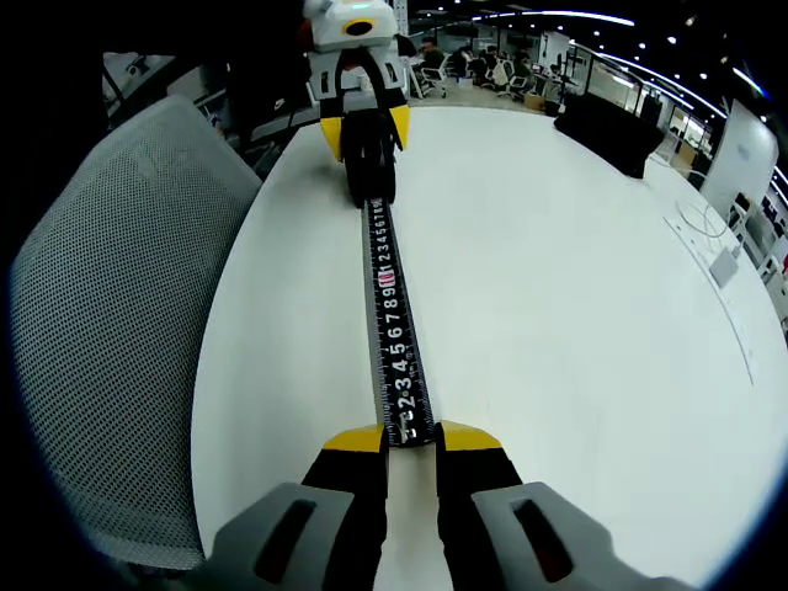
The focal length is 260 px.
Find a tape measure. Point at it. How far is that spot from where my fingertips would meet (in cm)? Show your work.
Where the fingertips would meet: pixel (411, 421), depth ≈ 12.5 cm
Tape measure: pixel (400, 384), depth ≈ 13.1 cm
Forward = object depth − fingertip depth = 13.1 − 12.5 = 0.6 cm
Right of the fingertips ≈ -0.6 cm
Down from the fingertips ≈ -1.9 cm
Straight-line distance = √(forward² + right² + down²) = √(0.6² + (-0.6)² + (-1.9)²) = 2.1 cm
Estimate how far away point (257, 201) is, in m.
0.270
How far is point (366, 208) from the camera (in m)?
0.218
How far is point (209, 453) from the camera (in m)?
0.112
